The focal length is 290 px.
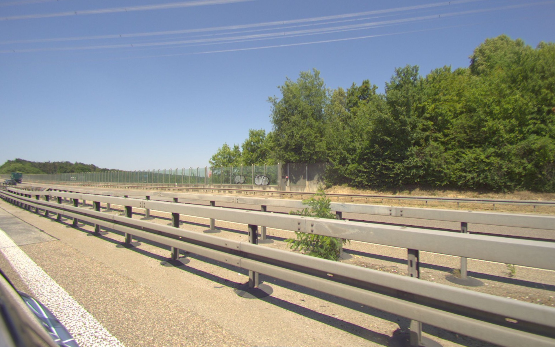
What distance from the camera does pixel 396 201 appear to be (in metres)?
25.0

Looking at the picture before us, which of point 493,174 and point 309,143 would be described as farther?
point 309,143

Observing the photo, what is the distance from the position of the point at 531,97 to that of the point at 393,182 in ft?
37.8

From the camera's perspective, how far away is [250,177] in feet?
127

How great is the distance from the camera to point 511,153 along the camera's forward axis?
2137 cm

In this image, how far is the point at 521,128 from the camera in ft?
69.6

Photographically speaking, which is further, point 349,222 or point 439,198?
point 439,198

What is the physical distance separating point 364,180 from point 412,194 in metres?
4.57

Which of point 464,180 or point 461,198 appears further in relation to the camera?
point 464,180

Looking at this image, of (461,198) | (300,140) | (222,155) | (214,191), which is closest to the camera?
(461,198)

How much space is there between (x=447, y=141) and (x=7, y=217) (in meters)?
29.4

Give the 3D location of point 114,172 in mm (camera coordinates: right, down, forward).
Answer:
(-35167, 21, 63961)

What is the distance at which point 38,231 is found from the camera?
323 inches

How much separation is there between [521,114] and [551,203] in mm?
7514

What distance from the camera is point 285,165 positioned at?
33017 mm

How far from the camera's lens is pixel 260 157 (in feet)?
126

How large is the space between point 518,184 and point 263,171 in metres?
24.7

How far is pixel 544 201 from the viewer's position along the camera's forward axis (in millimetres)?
17254

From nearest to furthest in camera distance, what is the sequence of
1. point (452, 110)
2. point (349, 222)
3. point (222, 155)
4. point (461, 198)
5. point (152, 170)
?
point (349, 222), point (461, 198), point (452, 110), point (222, 155), point (152, 170)

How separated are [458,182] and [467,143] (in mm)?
3392

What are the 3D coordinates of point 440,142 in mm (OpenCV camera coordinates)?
(14628, -2572, 25196)

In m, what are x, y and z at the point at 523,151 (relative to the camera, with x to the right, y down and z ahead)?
(19.37, -1.57, 22.34)

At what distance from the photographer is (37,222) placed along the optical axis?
10.3m
